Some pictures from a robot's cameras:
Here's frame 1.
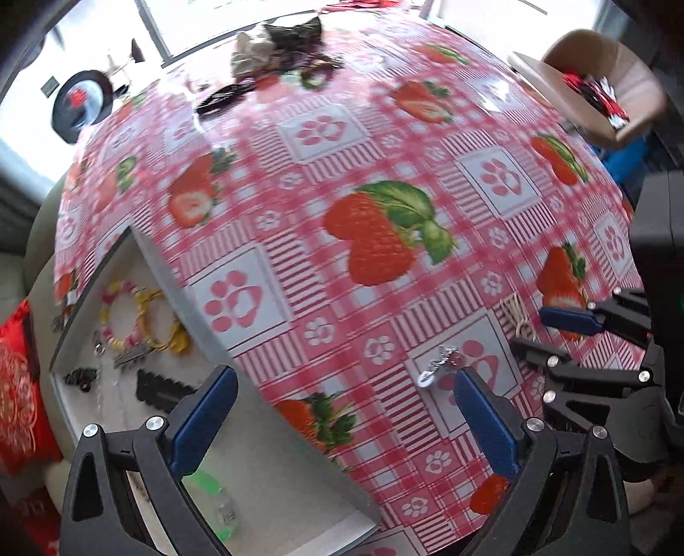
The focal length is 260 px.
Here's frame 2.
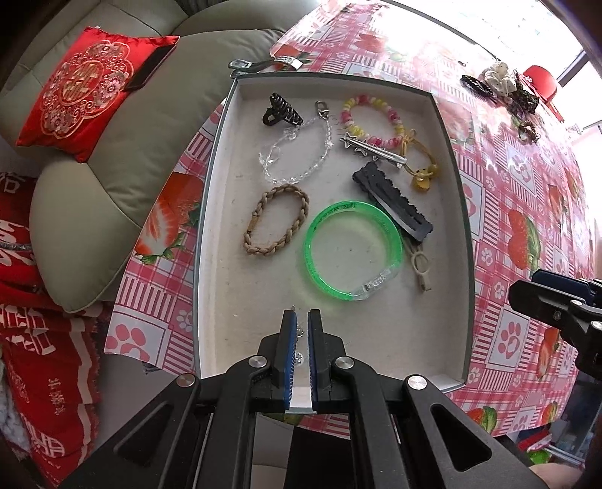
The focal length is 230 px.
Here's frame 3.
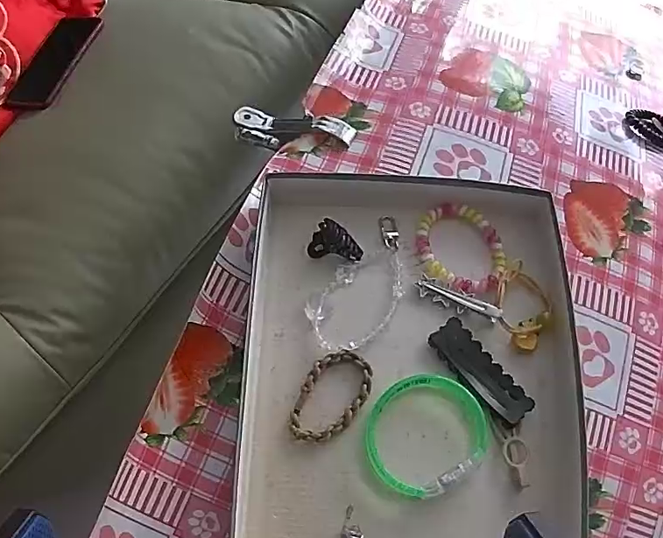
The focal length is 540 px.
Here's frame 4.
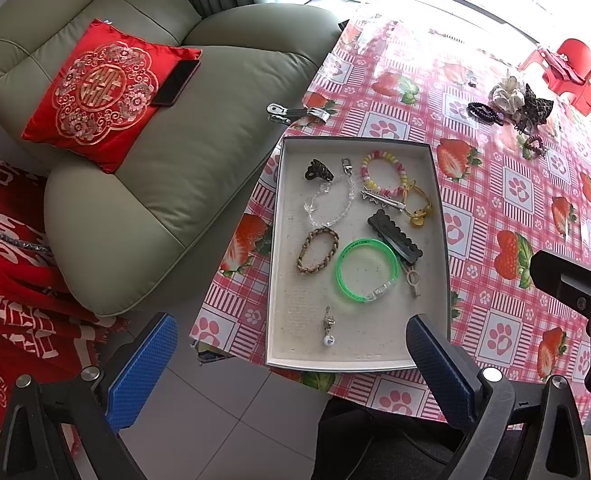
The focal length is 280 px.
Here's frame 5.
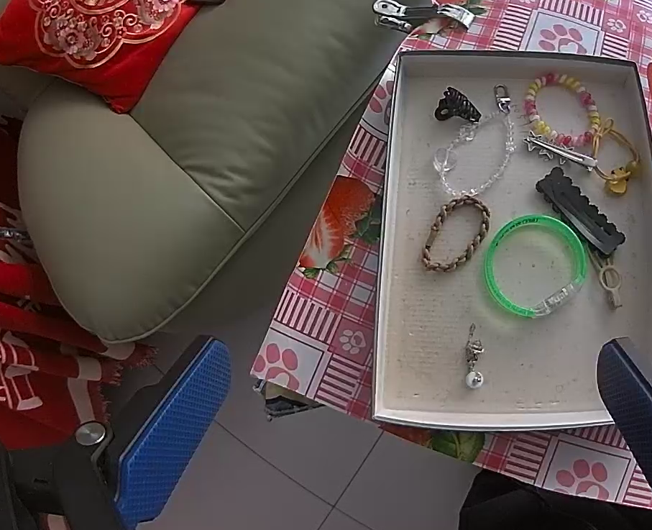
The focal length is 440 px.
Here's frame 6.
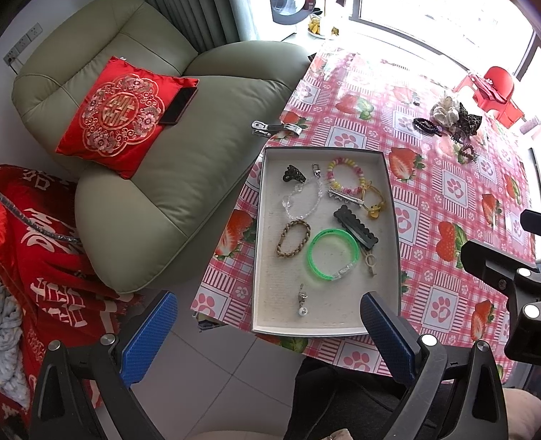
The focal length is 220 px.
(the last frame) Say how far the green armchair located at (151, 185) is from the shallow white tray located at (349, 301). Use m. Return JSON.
{"value_m": 0.552}
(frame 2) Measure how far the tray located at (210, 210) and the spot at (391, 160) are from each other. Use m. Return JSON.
{"value_m": 0.162}
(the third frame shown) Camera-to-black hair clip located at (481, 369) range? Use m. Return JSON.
{"value_m": 0.341}
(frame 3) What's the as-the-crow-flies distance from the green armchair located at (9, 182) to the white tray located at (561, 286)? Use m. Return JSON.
{"value_m": 0.579}
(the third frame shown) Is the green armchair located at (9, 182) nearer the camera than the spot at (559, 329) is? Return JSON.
{"value": false}
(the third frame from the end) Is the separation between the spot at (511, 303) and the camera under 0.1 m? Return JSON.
{"value": false}
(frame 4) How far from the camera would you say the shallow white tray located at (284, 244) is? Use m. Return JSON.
{"value_m": 0.349}
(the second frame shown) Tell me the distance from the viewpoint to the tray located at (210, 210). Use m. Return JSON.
{"value_m": 0.165}
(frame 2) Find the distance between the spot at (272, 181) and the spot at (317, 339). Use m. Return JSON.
{"value_m": 0.141}
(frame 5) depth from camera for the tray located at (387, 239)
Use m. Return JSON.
{"value_m": 0.324}
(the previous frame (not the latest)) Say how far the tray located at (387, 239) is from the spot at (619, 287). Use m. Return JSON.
{"value_m": 0.180}
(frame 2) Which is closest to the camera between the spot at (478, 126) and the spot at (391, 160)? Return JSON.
{"value": "spot at (391, 160)"}
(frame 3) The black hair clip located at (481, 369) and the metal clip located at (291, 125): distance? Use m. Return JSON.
{"value_m": 0.256}
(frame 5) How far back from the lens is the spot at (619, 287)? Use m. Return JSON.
{"value_m": 0.277}
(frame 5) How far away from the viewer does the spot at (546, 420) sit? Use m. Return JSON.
{"value_m": 0.274}
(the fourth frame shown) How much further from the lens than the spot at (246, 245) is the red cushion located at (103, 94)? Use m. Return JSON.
{"value_m": 0.155}
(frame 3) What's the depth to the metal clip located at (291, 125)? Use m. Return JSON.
{"value_m": 0.455}
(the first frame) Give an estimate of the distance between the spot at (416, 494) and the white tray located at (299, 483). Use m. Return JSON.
{"value_m": 0.083}
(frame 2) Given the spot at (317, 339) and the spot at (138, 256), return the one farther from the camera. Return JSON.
{"value": "spot at (138, 256)"}
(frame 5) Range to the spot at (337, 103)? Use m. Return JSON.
{"value_m": 0.537}
